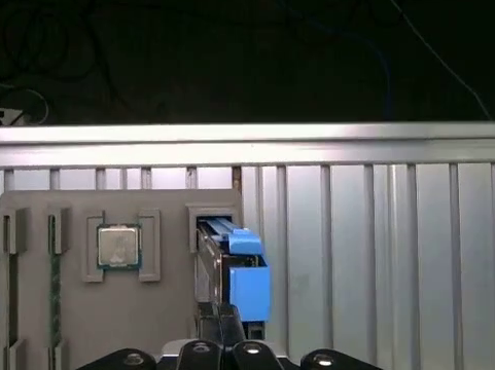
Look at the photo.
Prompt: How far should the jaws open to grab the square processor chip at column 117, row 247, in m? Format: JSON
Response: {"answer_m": 0.04}

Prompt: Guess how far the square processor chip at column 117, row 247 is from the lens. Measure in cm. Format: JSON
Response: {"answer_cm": 33}

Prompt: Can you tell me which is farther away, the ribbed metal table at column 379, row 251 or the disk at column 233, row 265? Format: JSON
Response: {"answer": "ribbed metal table"}

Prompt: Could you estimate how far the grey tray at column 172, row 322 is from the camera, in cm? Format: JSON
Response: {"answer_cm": 35}

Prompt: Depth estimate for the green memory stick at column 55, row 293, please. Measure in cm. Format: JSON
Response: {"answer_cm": 33}

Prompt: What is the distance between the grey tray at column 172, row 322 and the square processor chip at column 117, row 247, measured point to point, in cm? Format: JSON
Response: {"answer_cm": 8}

